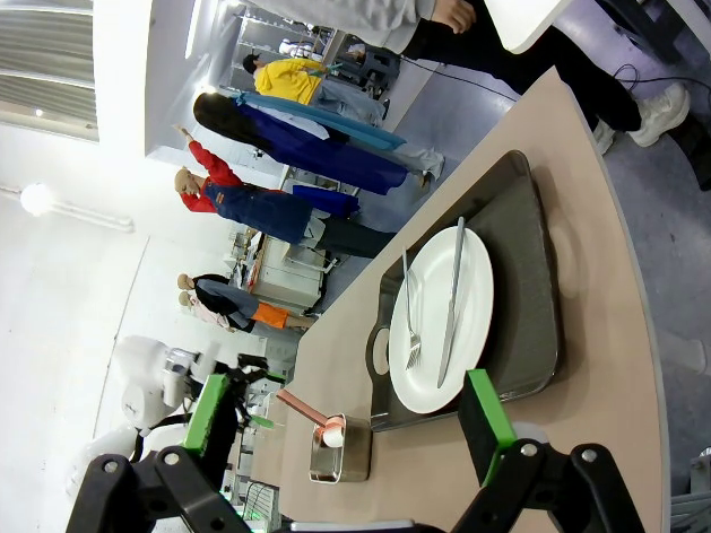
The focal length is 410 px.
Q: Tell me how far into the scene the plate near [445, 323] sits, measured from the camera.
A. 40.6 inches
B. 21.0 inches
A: B
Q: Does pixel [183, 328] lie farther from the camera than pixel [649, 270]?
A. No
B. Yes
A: B
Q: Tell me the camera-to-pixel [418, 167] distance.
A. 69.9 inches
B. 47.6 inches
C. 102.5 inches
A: C
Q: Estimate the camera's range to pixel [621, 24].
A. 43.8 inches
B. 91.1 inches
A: A
